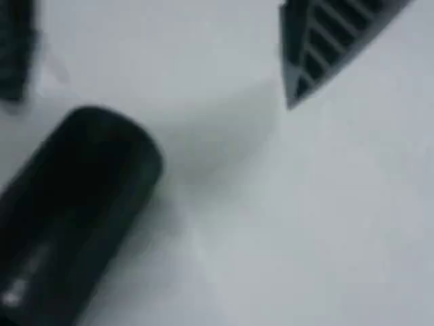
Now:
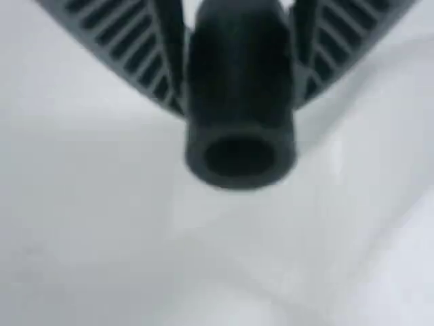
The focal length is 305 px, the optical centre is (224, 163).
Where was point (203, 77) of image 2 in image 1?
moved
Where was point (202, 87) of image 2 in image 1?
moved
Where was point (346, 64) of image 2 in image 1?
on the gripper
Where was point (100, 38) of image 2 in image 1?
on the gripper
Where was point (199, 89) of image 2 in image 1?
moved
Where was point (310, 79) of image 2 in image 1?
on the gripper
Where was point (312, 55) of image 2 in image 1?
on the gripper
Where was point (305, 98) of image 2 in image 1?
on the gripper
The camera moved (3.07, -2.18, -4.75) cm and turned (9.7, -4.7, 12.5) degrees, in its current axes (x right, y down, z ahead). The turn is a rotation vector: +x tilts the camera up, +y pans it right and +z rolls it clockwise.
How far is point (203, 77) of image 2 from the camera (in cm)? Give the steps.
In image 1: it moved, so can't triangulate
Depth by eye ≈ 7.7 cm
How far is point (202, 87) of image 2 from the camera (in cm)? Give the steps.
In image 1: it moved, so can't triangulate
Depth by eye ≈ 7.6 cm
